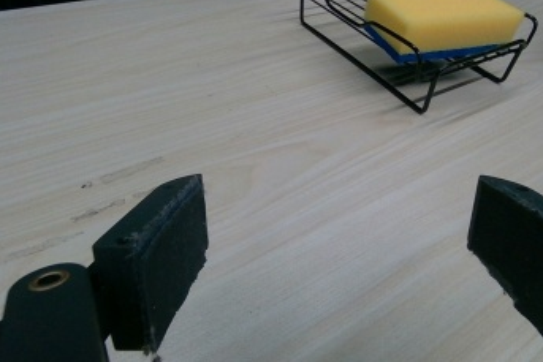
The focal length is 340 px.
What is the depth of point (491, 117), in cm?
28.9
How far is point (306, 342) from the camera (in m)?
0.162
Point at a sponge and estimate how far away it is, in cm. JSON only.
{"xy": [455, 18], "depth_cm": 26.6}
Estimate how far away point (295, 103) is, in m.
0.289
